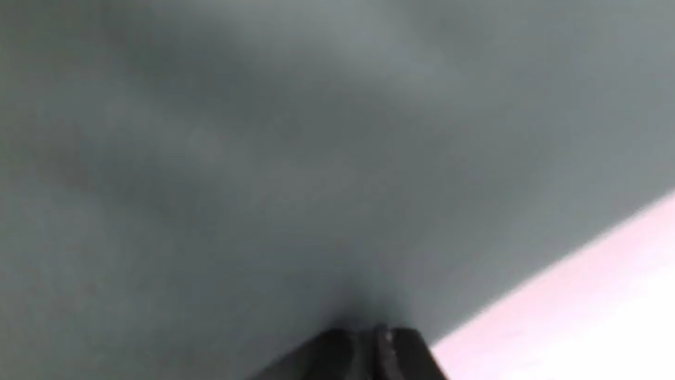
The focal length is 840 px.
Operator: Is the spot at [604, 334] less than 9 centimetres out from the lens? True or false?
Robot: False
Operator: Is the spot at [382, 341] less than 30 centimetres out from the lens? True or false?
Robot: True
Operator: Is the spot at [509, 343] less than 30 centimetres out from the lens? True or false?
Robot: True
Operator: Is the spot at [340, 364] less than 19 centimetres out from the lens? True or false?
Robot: True
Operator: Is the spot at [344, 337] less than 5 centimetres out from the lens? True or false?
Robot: False
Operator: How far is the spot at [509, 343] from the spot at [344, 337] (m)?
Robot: 0.051
